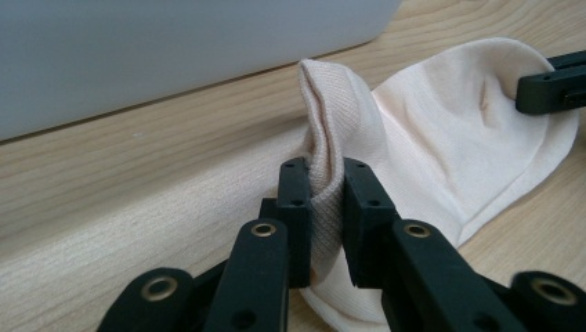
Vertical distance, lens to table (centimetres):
11.7
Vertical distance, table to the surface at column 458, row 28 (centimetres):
0.0
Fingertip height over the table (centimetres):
2.1
